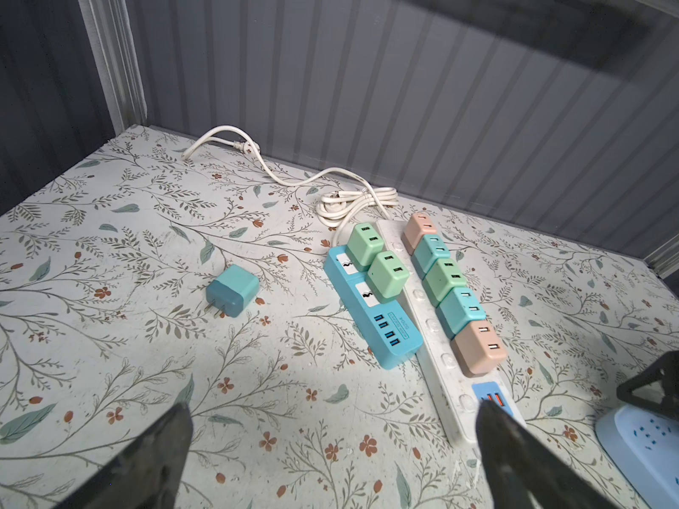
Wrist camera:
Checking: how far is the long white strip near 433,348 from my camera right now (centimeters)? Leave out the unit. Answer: 32.4
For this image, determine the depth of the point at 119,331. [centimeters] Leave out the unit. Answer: 27.9
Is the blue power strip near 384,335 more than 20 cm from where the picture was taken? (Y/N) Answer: Y
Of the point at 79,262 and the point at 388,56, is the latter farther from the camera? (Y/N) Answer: Y
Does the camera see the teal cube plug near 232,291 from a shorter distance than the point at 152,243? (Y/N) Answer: Y
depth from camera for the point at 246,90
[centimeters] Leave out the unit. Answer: 52.6
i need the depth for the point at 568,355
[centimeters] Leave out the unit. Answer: 41.1
